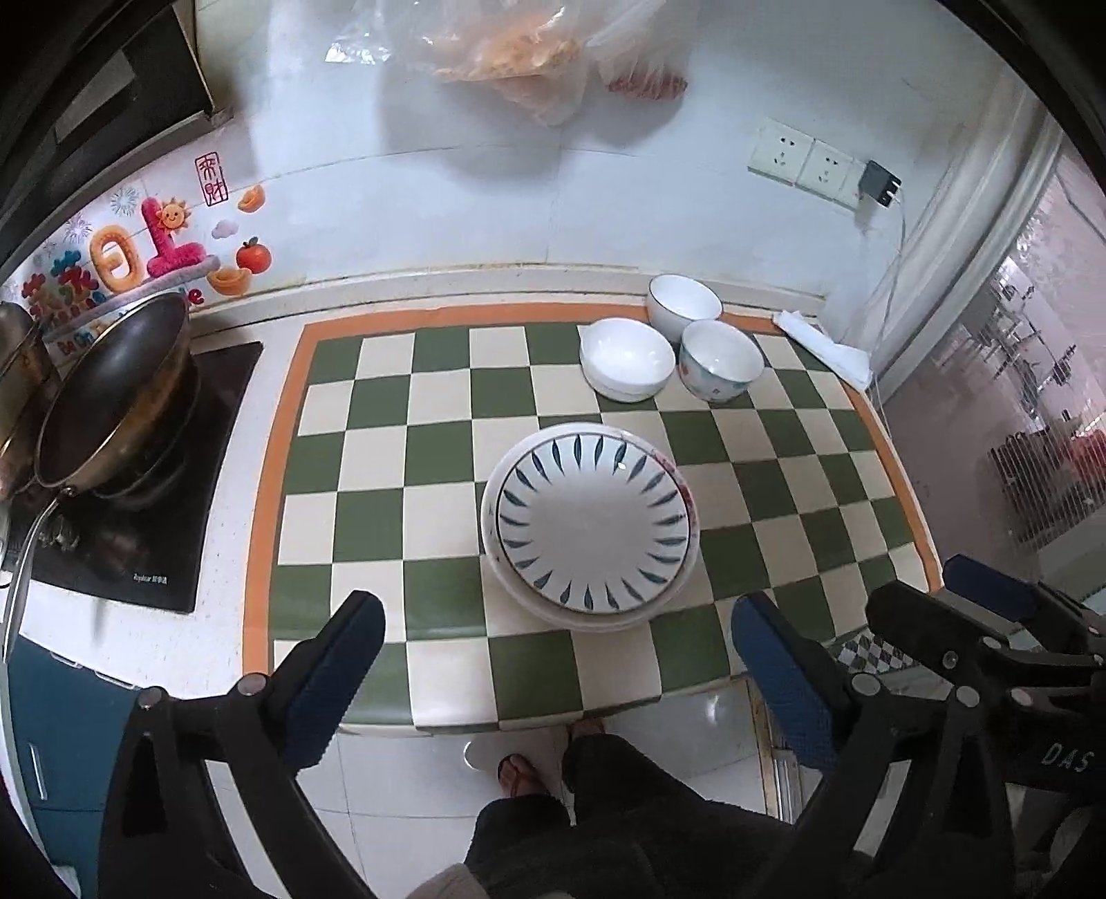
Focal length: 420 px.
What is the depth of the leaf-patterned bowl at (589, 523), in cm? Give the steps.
Actual span ≈ 19.9 cm
Edges: (482, 526), (697, 526)
Apparent span = 697 - 482 = 215 px
Depth = focal length * actual span / apparent span = 420 * 19.9 / 215 = 38.9 cm
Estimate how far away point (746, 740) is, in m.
0.951
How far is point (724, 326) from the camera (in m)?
0.509
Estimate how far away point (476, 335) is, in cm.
53.8
